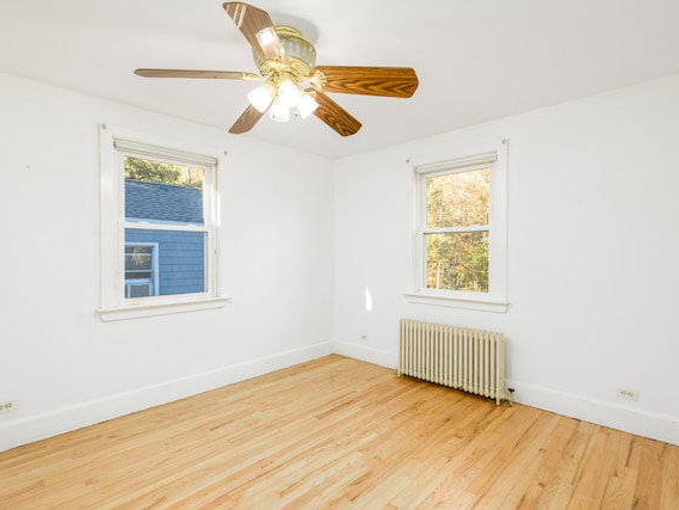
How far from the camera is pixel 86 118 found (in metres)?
2.73

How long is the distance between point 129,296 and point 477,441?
294 cm

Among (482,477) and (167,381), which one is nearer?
(482,477)

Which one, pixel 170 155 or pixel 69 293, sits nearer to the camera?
pixel 69 293

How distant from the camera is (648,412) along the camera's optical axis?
243 centimetres

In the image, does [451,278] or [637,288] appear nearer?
[637,288]

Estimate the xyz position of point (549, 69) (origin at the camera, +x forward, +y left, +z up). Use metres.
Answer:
(2.27, -1.36, 1.20)

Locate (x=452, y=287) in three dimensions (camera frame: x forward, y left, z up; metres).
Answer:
(3.58, -1.15, -0.33)

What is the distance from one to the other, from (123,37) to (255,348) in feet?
9.25

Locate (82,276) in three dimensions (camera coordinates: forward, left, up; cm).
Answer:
(272, 192, -16)

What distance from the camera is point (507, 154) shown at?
308cm

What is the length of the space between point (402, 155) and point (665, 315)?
2.59 metres

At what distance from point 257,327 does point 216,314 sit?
49 centimetres

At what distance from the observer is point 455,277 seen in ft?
11.7

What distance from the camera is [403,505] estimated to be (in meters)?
1.83

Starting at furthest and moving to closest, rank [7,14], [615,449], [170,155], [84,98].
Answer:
1. [170,155]
2. [84,98]
3. [615,449]
4. [7,14]

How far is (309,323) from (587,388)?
9.13 feet

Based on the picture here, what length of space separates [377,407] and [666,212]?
2539 millimetres

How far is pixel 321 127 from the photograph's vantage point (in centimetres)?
333

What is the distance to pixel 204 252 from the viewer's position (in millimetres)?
3502

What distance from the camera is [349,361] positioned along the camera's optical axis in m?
4.21

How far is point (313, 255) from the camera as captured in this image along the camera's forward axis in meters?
4.35

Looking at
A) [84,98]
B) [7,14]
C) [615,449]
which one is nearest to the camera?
[7,14]
